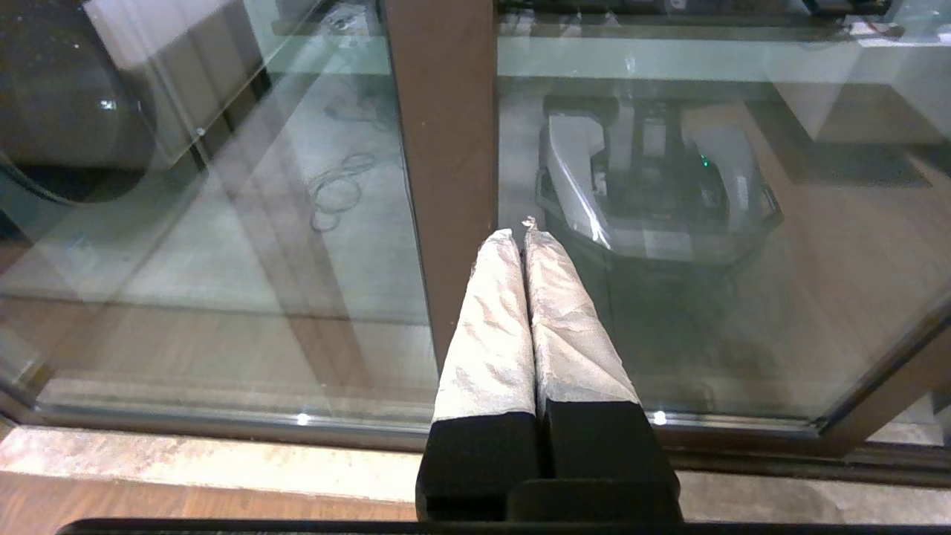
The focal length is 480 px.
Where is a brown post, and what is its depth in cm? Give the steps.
Pixel: (446, 148)
Endpoints: (410, 184), (496, 172)
Size in pixels = √((496 − 410)² + (184 − 172)²) = 87 px
True size ≈ 9.1 cm
Distance = focal length × true size / size in pixels = 480 × 9.1 / 87 = 50.2 cm
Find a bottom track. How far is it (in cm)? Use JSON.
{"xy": [223, 428], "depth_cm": 102.9}
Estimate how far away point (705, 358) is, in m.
0.797
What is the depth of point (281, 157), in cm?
55.3
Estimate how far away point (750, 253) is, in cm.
61.4
